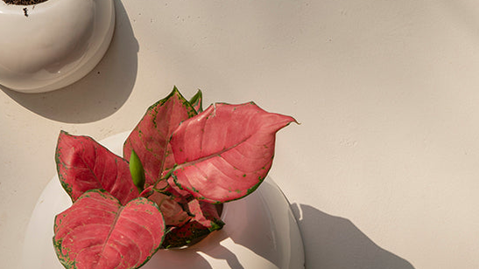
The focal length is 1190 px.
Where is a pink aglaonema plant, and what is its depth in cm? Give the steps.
Position in the image: (158, 182)
Edges: (56, 245), (286, 114)
Apparent size = sqrt((286 - 56)**2 + (245 - 114)**2) = 265 px
True size ~ 21.6 cm
Depth = focal length * true size / apparent size = 1190 * 21.6 / 265 = 97.0 cm
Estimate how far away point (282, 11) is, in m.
1.25
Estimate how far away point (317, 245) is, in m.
1.23
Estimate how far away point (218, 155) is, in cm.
96.5
